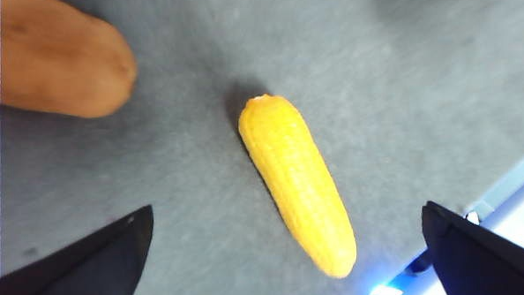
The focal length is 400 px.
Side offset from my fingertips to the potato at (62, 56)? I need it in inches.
4.4 inches to the left
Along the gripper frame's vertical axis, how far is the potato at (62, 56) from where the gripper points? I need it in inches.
1.5 inches up
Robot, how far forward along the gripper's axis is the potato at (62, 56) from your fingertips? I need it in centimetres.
8.4 centimetres
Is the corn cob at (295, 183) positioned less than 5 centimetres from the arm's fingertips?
no
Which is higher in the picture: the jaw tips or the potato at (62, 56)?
the potato at (62, 56)
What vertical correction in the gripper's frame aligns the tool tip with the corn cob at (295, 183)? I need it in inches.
1.8 inches down
